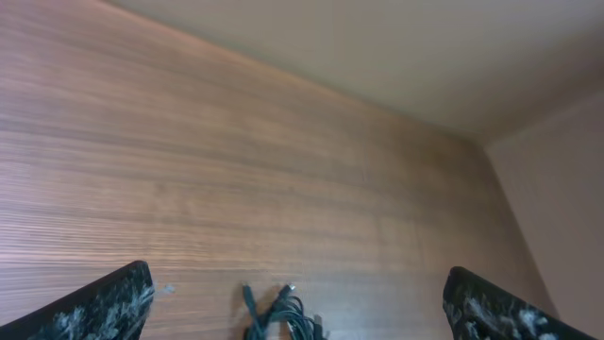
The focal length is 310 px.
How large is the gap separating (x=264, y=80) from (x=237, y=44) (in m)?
0.081

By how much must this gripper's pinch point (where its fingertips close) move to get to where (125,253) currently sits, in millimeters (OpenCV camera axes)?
(-187, 54, 226)

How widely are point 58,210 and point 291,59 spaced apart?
45.1cm

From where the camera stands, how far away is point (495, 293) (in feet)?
0.242

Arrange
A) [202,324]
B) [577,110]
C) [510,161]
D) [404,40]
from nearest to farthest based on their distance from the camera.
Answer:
[202,324] < [404,40] < [577,110] < [510,161]

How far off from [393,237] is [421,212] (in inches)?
4.76

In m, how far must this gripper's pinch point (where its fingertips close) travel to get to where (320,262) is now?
0.368

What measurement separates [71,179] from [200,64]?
26.1 cm

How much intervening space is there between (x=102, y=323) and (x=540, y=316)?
0.325 feet

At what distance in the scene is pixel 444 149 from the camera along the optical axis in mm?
815

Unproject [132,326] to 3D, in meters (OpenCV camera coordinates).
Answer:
(-0.048, 0.043, 0.085)

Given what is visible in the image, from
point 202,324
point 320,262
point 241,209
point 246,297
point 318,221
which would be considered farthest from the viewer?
point 318,221

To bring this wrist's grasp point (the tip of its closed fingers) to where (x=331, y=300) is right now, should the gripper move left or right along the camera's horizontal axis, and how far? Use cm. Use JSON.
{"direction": "right", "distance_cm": 4.2}

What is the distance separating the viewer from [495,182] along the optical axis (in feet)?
2.968

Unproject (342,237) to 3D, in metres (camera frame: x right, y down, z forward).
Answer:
(0.063, 0.106, 0.491)

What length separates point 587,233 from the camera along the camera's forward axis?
742 mm

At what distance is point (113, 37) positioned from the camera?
16.90 inches

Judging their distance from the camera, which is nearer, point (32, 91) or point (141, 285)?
point (141, 285)

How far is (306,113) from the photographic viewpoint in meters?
0.580

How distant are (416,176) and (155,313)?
22.47 inches

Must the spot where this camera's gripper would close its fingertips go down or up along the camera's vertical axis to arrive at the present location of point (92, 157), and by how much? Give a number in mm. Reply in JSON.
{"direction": "up", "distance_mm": 49}

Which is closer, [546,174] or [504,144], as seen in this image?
[546,174]

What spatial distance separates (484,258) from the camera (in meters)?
0.688

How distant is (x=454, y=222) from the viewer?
686 mm

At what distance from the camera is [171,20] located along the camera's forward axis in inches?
19.53

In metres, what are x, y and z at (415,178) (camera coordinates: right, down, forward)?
(0.252, 0.016, 0.682)
